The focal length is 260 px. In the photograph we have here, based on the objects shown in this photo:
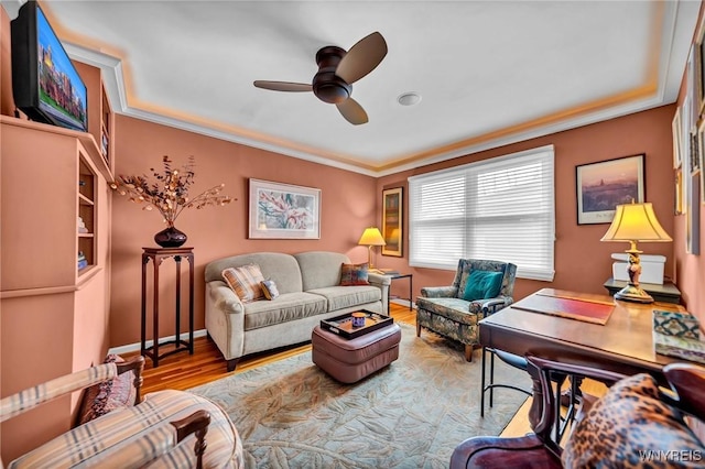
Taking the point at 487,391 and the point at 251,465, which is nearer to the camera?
the point at 251,465

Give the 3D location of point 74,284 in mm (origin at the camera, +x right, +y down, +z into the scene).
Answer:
(-1241, 224, 1182)

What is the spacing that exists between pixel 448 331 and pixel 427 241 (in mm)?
1883

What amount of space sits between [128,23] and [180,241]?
68.8 inches

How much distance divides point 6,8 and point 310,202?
3.08 metres

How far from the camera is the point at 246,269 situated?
3.12 m

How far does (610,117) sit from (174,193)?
443 centimetres

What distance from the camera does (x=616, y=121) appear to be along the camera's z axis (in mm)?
2646

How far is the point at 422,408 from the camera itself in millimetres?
1875

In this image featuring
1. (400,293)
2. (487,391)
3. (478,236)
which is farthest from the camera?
(400,293)

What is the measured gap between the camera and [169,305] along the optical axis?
2.97 metres

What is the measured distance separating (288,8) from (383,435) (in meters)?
2.65

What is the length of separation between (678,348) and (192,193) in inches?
153

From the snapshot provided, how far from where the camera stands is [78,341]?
4.29 ft

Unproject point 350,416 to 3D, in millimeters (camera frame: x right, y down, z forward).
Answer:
(-11, 1230, 1786)

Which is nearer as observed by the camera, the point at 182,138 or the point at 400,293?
the point at 182,138

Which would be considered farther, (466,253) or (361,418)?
(466,253)

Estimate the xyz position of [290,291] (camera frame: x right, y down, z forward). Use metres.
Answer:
(-0.83, 0.76, 3.54)

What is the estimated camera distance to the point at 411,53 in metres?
1.94

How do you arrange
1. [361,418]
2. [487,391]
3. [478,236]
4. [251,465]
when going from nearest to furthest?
1. [251,465]
2. [361,418]
3. [487,391]
4. [478,236]

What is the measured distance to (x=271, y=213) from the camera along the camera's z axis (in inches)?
148

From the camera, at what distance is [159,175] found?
2.86 m

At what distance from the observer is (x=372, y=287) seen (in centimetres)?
374
